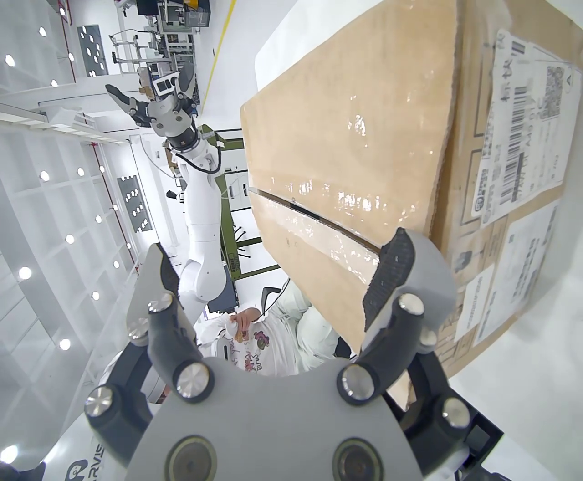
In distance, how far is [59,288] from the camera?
4.22 metres

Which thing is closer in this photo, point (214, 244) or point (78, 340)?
point (214, 244)

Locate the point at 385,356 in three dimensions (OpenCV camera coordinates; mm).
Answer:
(31, 37, 62)

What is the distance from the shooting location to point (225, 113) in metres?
3.61

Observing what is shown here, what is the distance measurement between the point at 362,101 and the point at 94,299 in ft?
22.48

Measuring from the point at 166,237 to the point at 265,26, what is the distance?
642.7 centimetres

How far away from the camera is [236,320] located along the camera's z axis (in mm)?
899

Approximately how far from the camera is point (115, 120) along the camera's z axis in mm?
5889

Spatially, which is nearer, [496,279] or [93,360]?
[496,279]

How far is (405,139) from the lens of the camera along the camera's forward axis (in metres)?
0.09

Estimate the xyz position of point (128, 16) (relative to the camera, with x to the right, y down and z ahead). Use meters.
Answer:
(-3.299, -4.676, 4.190)

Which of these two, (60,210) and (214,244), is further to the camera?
(60,210)

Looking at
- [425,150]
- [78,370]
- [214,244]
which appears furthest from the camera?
[78,370]

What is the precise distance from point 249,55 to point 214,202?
2.49 m

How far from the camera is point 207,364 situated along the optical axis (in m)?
0.06

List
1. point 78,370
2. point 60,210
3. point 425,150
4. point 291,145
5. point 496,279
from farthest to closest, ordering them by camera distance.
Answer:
point 60,210 → point 78,370 → point 291,145 → point 496,279 → point 425,150

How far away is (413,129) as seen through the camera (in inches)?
3.38

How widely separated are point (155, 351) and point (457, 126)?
0.417 ft

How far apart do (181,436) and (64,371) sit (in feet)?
20.08

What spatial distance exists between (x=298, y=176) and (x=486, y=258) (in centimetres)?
14.3

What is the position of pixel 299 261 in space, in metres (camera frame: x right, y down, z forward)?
(0.020, 0.034, 0.256)

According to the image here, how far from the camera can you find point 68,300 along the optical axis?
4.33 metres

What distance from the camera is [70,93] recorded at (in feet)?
15.67
